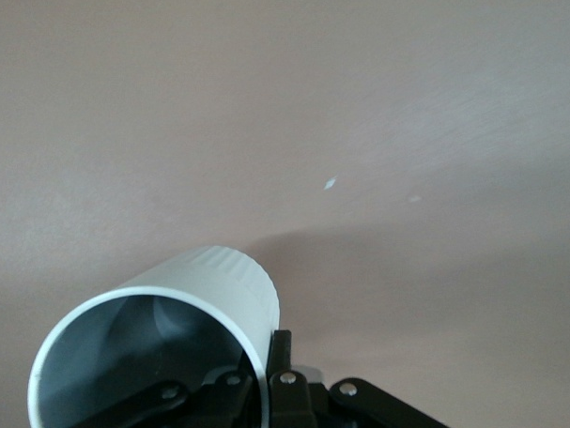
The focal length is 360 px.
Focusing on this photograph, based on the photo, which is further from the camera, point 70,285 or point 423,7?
point 70,285

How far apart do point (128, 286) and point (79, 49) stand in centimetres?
22.6

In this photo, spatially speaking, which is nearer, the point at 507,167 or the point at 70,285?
the point at 507,167

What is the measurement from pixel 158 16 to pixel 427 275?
0.892 feet

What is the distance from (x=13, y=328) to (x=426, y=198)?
332 millimetres

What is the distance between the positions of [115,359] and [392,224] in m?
0.19

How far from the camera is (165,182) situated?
27.2 centimetres

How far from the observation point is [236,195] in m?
0.27

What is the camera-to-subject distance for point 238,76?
0.864ft

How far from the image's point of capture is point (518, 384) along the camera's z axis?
0.857 feet

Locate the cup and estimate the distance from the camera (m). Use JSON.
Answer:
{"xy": [192, 314], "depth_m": 0.208}

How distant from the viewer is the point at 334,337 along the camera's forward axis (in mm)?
269

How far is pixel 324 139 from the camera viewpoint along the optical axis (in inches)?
10.30

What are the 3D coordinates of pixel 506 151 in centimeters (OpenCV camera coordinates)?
(15.8, -4.4, 25.3)

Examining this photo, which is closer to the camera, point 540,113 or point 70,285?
point 540,113

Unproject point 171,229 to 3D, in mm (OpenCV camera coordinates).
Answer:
(-85, 12, 273)

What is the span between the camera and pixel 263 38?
0.855ft

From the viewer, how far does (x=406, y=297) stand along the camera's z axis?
26.4cm
